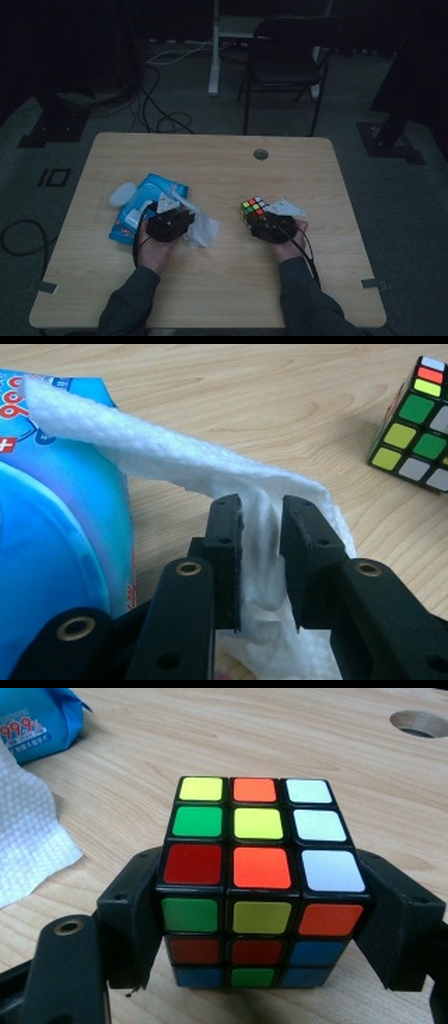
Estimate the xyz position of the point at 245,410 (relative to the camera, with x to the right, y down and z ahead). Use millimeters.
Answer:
(16, -76, 227)

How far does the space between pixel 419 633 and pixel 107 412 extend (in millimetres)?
89

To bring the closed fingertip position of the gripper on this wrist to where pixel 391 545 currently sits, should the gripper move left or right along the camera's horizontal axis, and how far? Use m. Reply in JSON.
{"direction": "right", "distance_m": 0.085}

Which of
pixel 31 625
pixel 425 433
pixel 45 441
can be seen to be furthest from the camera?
pixel 425 433

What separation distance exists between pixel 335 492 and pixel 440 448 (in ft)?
0.221

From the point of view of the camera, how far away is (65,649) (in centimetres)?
5.3

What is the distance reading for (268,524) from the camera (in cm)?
11.2

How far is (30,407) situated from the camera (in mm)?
80

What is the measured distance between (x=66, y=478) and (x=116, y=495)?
16mm

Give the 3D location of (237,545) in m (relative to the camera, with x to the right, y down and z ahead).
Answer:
(0.004, 0.009, 0.080)

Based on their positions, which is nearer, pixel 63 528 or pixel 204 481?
pixel 63 528

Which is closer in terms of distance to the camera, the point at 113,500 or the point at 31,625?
the point at 31,625

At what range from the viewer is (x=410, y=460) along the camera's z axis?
0.637ft

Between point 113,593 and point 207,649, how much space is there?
51mm

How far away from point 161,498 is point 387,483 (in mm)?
150

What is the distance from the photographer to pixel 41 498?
88 millimetres

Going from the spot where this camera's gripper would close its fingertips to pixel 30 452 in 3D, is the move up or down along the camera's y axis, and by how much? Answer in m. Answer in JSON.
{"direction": "up", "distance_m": 0.026}

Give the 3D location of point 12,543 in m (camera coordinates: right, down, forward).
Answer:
(-0.054, 0.008, 0.078)

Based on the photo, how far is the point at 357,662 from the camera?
61 mm

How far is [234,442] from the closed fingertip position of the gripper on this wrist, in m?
0.107

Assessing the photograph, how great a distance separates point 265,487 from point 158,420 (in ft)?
0.401

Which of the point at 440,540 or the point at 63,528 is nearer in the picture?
the point at 63,528

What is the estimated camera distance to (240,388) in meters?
0.243

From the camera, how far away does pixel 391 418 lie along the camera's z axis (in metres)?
0.184

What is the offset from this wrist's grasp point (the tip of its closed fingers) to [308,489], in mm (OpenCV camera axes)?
(21, -17, 6)

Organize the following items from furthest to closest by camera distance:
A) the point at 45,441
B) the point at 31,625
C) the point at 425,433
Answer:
the point at 425,433
the point at 45,441
the point at 31,625

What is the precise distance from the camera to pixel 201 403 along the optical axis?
8.83 inches
